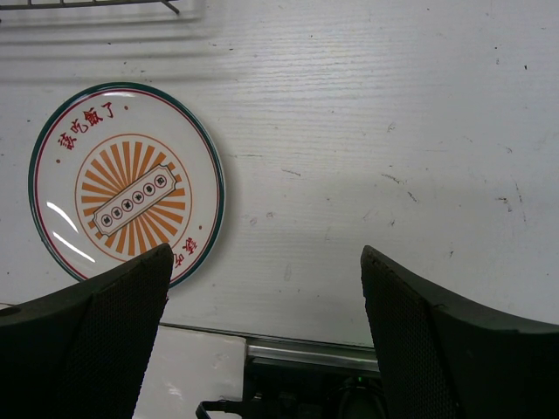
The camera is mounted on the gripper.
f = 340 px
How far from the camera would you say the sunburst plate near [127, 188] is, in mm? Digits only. 298
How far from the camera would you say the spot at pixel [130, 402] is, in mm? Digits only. 109
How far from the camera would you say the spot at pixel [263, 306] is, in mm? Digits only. 296
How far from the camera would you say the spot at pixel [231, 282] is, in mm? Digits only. 298
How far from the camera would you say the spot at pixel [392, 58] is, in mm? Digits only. 259
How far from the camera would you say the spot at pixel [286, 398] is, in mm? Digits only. 299
